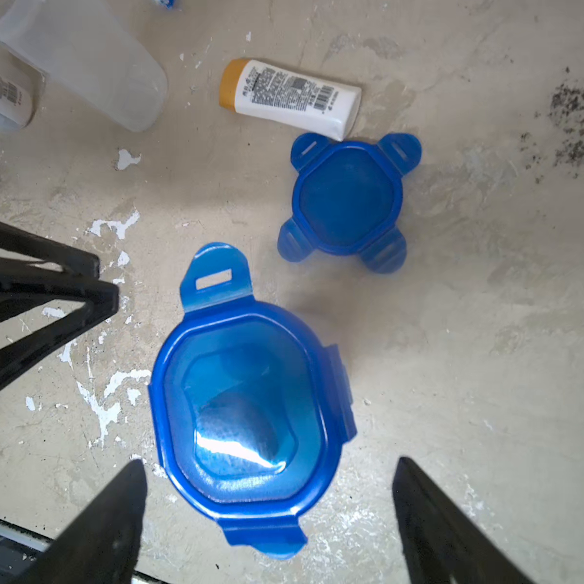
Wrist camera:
Q1. Can you estimate how wide the blue lid seen at 247,386 actually is (centimeters)?
A1. 8.4

Q2. Looking at this photo, what's the depth of the blue lid seen at 247,386 (centimeters)?
A2. 13.3

Q3. Could you estimate how far the small toothpaste tube seen at 267,92 is from the camera (centimeters)?
A3. 27.0

